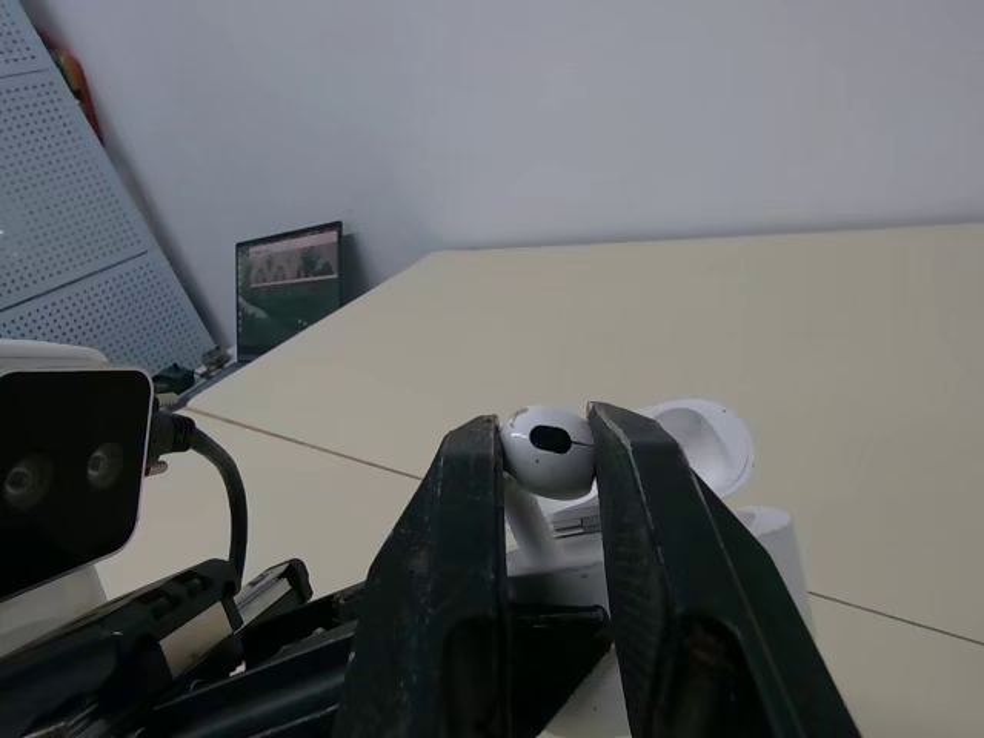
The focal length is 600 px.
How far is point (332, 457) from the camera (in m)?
0.458
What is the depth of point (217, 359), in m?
1.144
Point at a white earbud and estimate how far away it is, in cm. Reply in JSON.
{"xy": [548, 445], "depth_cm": 9.1}
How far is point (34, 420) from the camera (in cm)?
10.7
